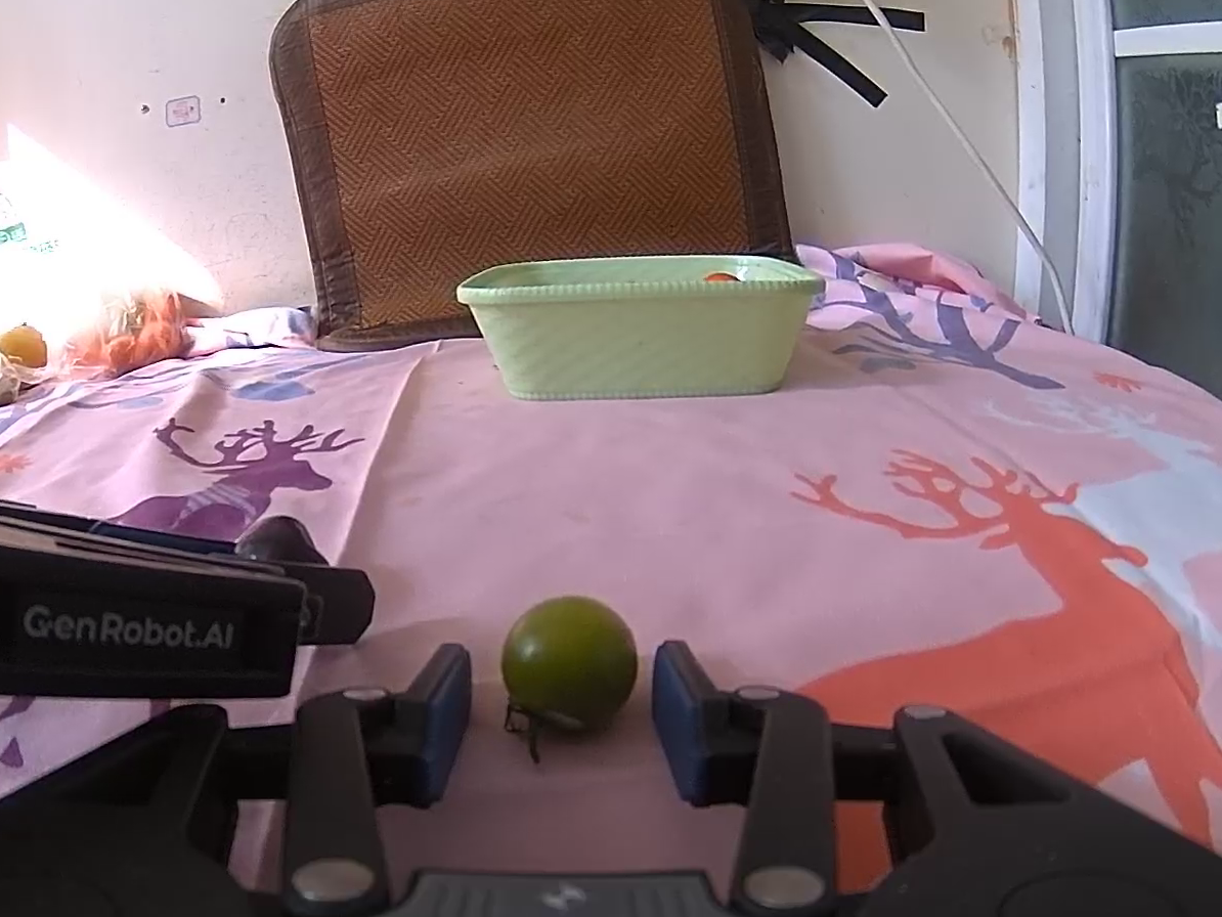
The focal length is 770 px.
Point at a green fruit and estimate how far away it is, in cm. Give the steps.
Pixel: (571, 662)
Edge pixels: (536, 605), (591, 733)
Size in the image = √((591 - 536)² + (733 - 605)²) = 139 px
Actual size ≈ 2.7 cm
Distance from the camera = focal length × actual size / size in the image = 770 × 2.7 / 139 = 15.0 cm
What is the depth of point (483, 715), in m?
0.150
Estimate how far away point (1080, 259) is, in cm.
53.1
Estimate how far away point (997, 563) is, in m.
0.197
